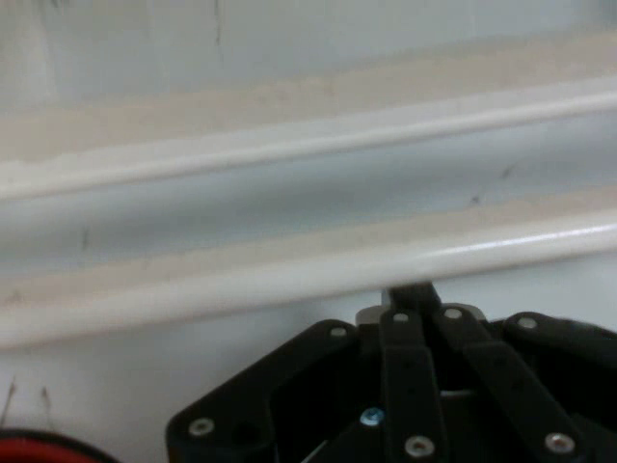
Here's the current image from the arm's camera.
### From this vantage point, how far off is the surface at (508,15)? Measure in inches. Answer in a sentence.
The surface at (508,15) has a depth from the camera of 12.2 in.

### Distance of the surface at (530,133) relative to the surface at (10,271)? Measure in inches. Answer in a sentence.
Measured point to point, the surface at (10,271) and the surface at (530,133) are 10.3 in apart.

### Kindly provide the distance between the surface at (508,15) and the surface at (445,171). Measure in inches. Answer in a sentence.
Between the surface at (508,15) and the surface at (445,171), the distance is 3.8 in.

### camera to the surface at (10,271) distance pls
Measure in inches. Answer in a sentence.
The distance from the camera to the surface at (10,271) is 11.3 in.

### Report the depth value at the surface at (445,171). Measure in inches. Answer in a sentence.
In this image, the depth of the surface at (445,171) is roughly 11.1 in.

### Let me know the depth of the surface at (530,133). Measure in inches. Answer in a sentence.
Measured from the camera, the surface at (530,133) is 11.2 in away.

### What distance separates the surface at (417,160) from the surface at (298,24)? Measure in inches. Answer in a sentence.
From the surface at (417,160) to the surface at (298,24) it is 3.8 in.

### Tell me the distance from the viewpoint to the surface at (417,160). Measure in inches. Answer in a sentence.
The surface at (417,160) lies at roughly 11.1 in from the camera.

